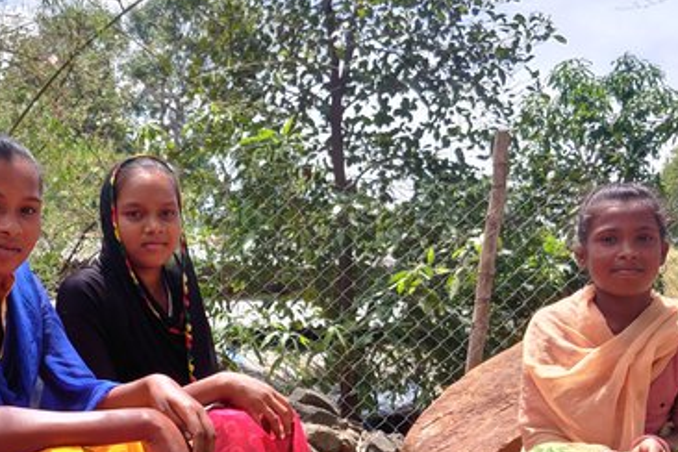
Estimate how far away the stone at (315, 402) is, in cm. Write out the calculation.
Edge pixels: (289, 396), (337, 408)
Physical size ≈ 32.9 cm
Apparent size = √((337 - 289)² + (408 - 396)²) = 49 px
Focal length ≈ 990 px
Depth = focal length × physical size / apparent size = 990 × 32.9 / 49 = 664.7 cm
